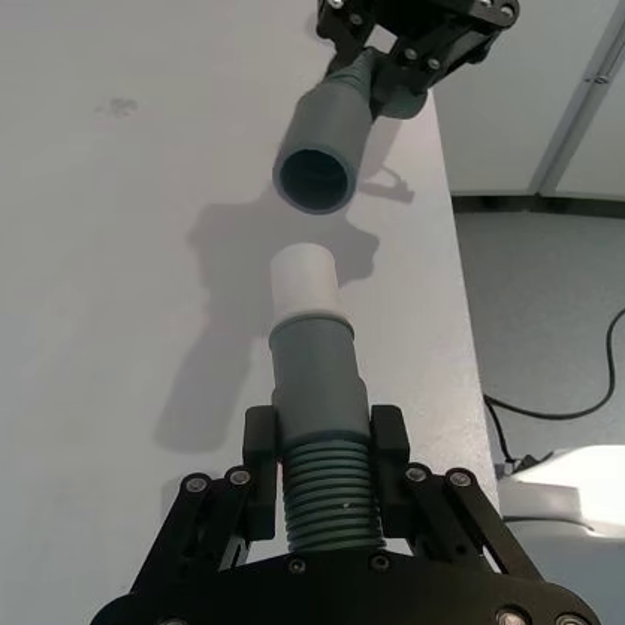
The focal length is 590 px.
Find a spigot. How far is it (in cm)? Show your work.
Pixel: (305, 280)
Endpoints: (272, 403), (367, 392)
Span in pixels = sqrt((367 - 272)^2 + (403 - 392)^2) = 96 px
Actual span: about 2.7 cm
Distance from the camera = focal length * actual span / span in pixels = 590 * 2.7 / 96 = 16.6 cm
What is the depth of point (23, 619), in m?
0.204
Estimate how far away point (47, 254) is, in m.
0.308
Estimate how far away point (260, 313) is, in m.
0.317
